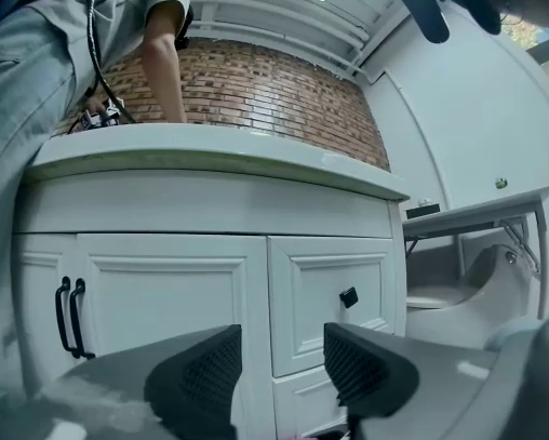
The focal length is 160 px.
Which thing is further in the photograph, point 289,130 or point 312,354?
point 289,130

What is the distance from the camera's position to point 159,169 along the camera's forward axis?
0.211 metres

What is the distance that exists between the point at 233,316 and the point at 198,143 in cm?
23.3

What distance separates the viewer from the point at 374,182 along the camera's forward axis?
285 millimetres

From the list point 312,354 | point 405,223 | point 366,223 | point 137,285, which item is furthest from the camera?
point 405,223

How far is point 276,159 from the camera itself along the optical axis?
22.4 cm

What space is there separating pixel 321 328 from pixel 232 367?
0.683 ft

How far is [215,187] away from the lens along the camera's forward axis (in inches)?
9.05

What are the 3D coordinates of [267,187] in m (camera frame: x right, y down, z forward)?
(-0.011, -0.051, 0.255)

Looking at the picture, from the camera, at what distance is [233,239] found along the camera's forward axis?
21.8 cm

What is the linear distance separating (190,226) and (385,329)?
41.3 cm

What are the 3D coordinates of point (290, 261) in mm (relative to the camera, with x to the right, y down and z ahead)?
(23, 60, 231)

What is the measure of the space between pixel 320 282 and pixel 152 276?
0.246 meters

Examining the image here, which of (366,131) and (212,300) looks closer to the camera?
(212,300)

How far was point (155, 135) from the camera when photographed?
179 millimetres

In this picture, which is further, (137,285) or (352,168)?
(352,168)

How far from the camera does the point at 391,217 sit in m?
0.330

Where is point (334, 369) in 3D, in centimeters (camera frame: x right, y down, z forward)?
(3.4, 8.3, 6.6)

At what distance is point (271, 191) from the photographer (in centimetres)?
25.5

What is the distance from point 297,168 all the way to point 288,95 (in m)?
1.133

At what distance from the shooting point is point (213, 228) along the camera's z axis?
21.5cm

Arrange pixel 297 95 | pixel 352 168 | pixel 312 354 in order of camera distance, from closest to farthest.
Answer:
pixel 312 354, pixel 352 168, pixel 297 95

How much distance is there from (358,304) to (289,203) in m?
0.224
